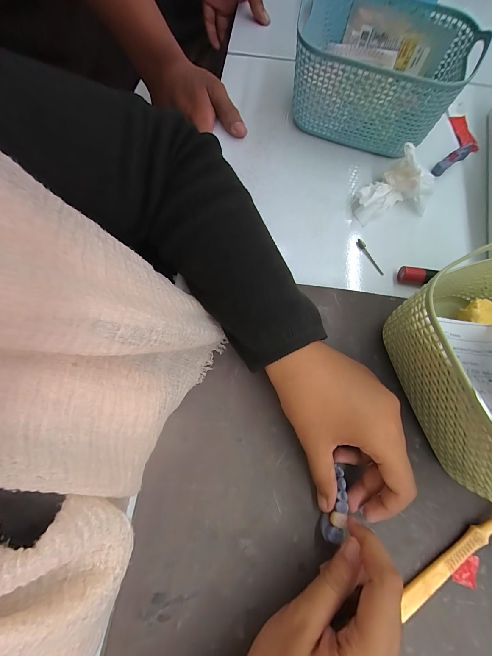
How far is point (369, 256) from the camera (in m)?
0.269
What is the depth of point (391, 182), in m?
0.251
